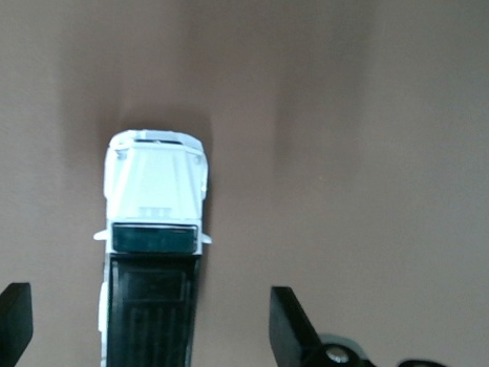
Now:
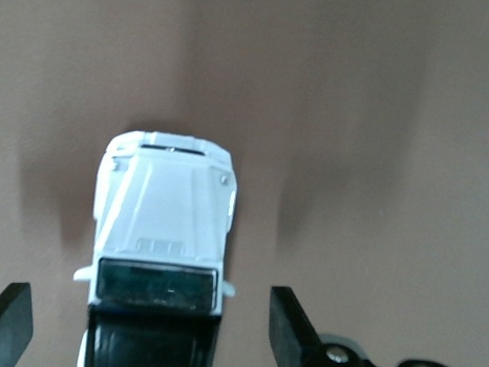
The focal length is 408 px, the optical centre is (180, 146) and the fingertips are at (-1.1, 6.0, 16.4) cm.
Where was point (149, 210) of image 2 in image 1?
[145, 186]
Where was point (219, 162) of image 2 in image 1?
[193, 148]
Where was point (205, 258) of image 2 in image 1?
[187, 218]
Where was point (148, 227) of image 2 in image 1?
[145, 198]
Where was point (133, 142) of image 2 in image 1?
[129, 138]
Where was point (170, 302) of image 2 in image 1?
[164, 249]
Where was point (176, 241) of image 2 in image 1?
[166, 207]
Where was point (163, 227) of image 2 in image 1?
[156, 198]
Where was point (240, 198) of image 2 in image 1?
[214, 174]
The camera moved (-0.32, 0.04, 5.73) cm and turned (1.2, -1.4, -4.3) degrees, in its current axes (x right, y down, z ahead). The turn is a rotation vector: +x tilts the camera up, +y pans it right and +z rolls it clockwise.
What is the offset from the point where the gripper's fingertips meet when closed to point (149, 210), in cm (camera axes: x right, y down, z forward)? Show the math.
Match in image 1: (145, 186)
Lens distortion: small
Without the rotation = (145, 186) rotated by (-1.2, 1.4, 4.3) degrees = (152, 192)
Shift in y = 192 - 210 = -18 px
Pixels from centre = 192 - 146 = 46 px
Depth = (focal length · move down - pixels from centre · move ahead) / shift = (408 · 0.04 - 46 · 5.73) / (-18) = (16.32 - 263.58) / (-18) = -247.26 / (-18) = 13.7 cm
Right of the camera = (x - centre x) · depth / focal length = (149 - 180) · 13.7 / 408 = -1.0 cm
Down from the camera = (y - centre y) · depth / focal length = (210 - 146) · 13.7 / 408 = 2.1 cm
From the fingertips = (right, down, depth) - fingertips = (-1.0, 2.1, 13.7) - (-1.1, 6.0, 16.4) = (0.1, -3.9, -2.7) cm
Is that point where the fingertips would close? no
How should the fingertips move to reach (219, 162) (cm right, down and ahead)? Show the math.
Match in image 1: (193, 148)
Lens distortion: small
Without the rotation = (193, 148) rotated by (-1.2, 1.4, 4.3) degrees = (202, 158)
Shift in x = 202 - 219 = -17 px
Pixels from centre = 202 - 180 = 22 px
Depth = (focal length · move right - pixels from centre · move ahead) / shift = (408 · (-0.32) - 22 · 5.73) / (-17) = (-130.56 - 126.06) / (-17) = -256.62 / (-17) = 15.1 cm
Right of the camera = (x - centre x) · depth / focal length = (219 - 180) · 15.1 / 408 = 1.4 cm
Down from the camera = (y - centre y) · depth / focal length = (162 - 146) · 15.1 / 408 = 0.6 cm
From the fingertips = (right, down, depth) - fingertips = (1.4, 0.6, 15.1) - (-1.1, 6.0, 16.4) = (2.5, -5.4, -1.3) cm
Is that point where the fingertips would close? no
